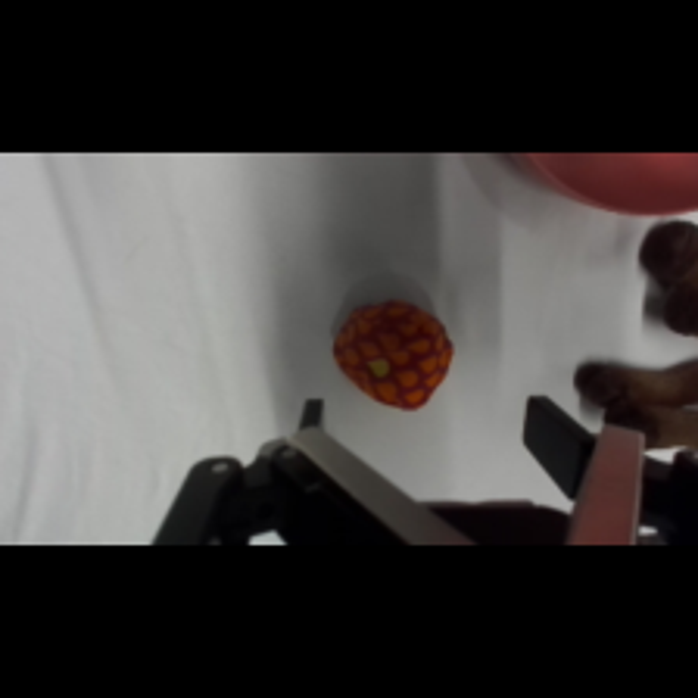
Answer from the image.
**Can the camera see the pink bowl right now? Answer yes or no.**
Yes.

